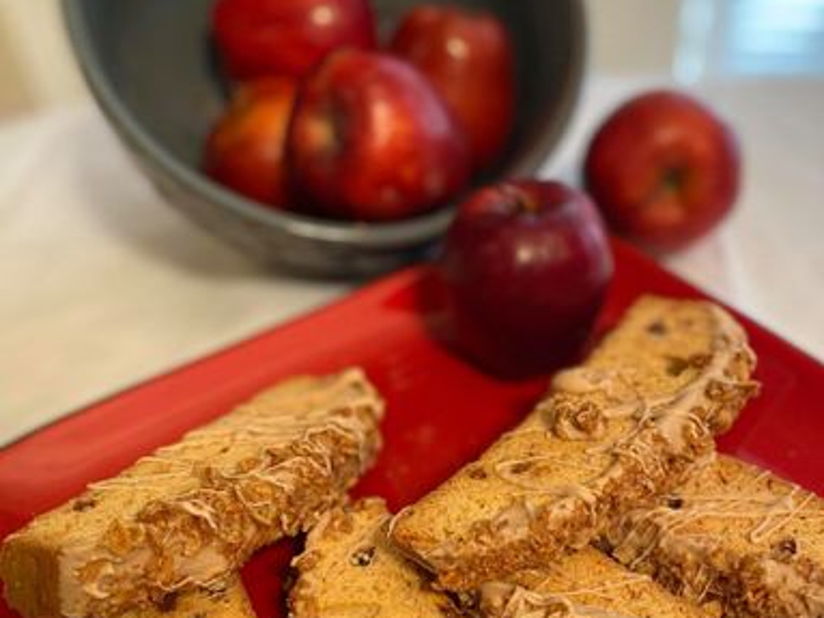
How broad is the red apple at (526, 274), in cm? 7.3
